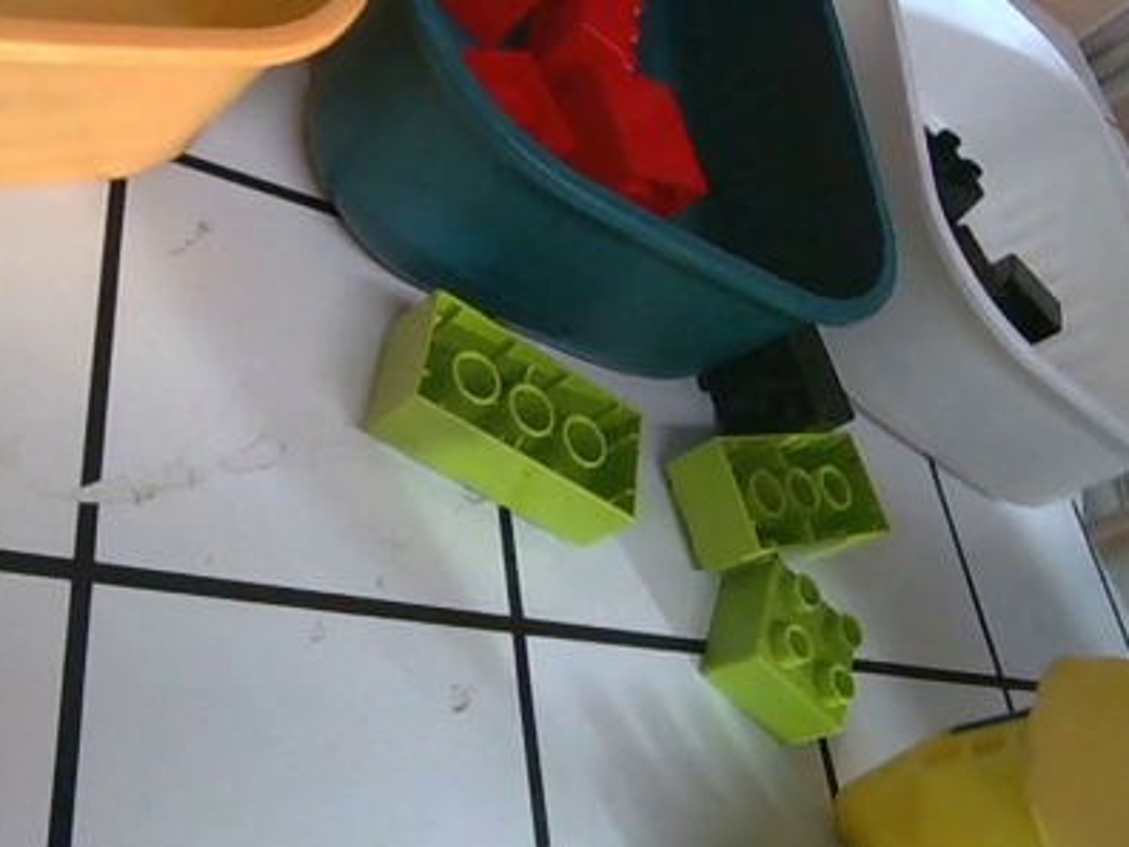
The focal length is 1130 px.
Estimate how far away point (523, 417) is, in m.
0.27
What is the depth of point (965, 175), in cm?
40.4
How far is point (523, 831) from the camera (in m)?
0.23
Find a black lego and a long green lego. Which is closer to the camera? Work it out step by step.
Black lego: pixel (779, 377), depth ≈ 31.9 cm
Long green lego: pixel (500, 417), depth ≈ 25.5 cm
Depths: 25.5 < 31.9
Closer: long green lego
